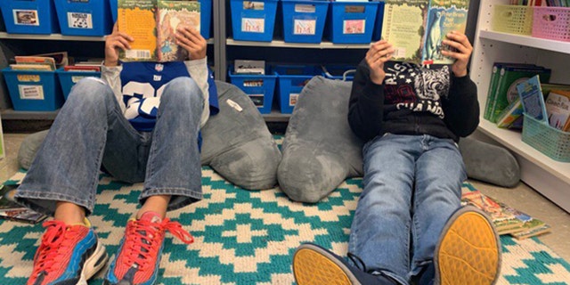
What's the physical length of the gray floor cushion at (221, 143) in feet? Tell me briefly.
I'd put the gray floor cushion at (221, 143) at 2.7 feet.
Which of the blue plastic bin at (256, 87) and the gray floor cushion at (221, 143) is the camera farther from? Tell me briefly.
The blue plastic bin.
